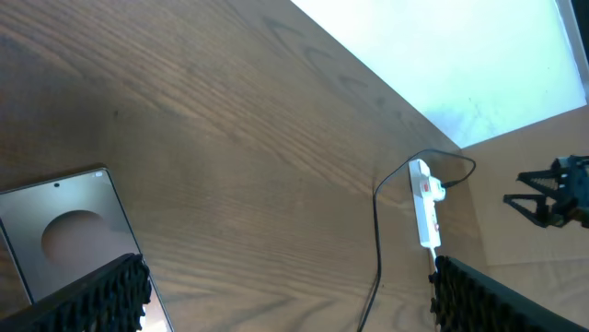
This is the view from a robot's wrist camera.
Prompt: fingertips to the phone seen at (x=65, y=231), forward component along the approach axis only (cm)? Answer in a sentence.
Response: The gripper's remaining advance to be level with the phone seen at (x=65, y=231) is 11.9 centimeters.

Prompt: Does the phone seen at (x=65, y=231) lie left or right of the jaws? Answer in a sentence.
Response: To bring the tool in line with the phone seen at (x=65, y=231), nudge it left.

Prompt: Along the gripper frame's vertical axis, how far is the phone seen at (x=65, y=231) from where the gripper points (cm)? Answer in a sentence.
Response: For the arm to point straight at the phone seen at (x=65, y=231), its up/down shift in gripper coordinates is 7.9 centimeters down.

